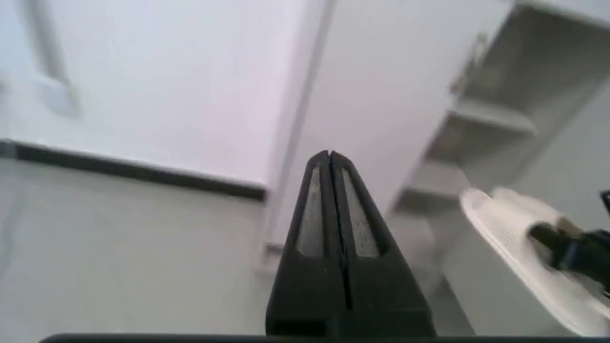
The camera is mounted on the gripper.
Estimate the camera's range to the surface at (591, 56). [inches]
17.5 in
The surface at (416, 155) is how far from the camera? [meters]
0.482 m
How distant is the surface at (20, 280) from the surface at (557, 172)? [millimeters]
989 mm
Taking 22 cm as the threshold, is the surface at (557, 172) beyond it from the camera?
Yes
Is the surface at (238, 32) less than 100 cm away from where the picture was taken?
Yes
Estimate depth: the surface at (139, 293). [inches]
25.2 in
